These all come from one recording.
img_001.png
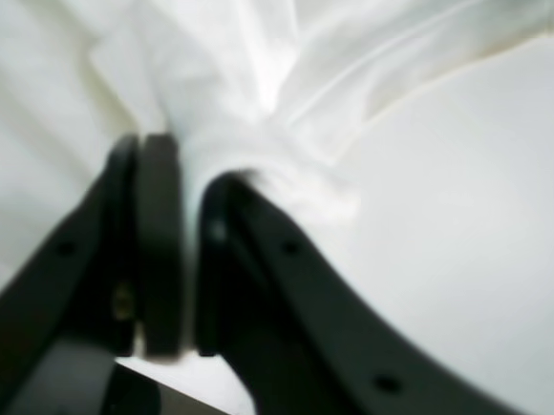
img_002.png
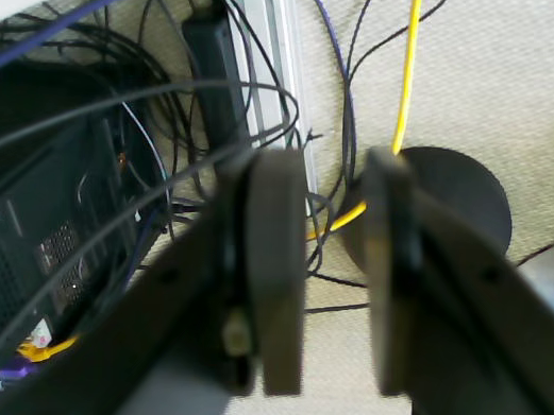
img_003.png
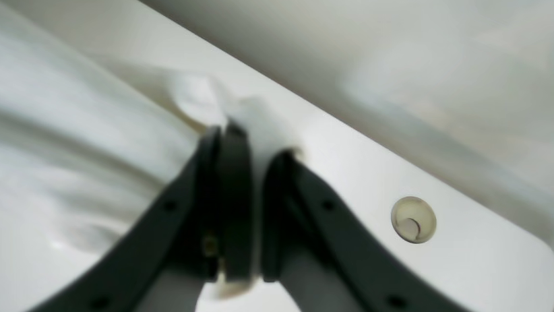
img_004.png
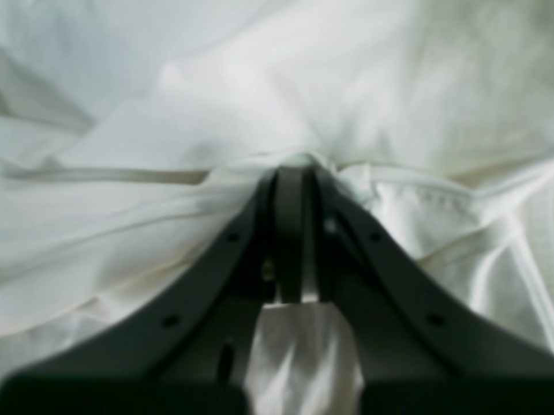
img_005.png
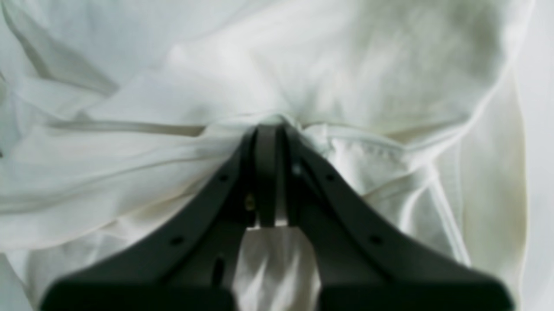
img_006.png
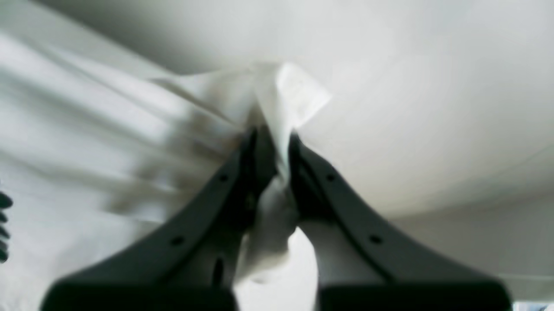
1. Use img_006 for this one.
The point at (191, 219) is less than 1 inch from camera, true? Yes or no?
no
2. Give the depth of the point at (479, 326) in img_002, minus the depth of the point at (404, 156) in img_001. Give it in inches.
-6.2
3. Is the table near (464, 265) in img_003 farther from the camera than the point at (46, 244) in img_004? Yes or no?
yes
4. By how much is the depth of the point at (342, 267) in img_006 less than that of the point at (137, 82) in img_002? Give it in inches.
26.3
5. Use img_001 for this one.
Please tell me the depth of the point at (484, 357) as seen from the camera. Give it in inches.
9.4
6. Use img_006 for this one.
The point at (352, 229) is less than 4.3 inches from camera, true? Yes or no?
yes
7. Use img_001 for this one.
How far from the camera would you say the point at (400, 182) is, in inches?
9.0
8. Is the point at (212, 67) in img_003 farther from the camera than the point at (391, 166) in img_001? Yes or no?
yes
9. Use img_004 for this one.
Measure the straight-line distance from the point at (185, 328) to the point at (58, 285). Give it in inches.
3.6
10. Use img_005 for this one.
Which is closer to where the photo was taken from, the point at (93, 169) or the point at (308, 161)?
point at (308, 161)
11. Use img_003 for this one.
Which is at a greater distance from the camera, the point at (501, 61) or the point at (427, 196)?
point at (427, 196)
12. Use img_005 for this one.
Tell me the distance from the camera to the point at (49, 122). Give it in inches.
4.7
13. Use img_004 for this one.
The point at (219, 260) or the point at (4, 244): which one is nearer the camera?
point at (219, 260)
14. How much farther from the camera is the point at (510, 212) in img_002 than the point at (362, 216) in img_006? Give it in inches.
26.3
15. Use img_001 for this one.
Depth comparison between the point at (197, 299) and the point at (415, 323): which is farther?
point at (415, 323)
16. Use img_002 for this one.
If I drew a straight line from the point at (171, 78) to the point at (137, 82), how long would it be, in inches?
1.7
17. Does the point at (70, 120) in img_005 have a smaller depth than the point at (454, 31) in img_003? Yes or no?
yes
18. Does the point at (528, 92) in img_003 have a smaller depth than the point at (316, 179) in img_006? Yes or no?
no
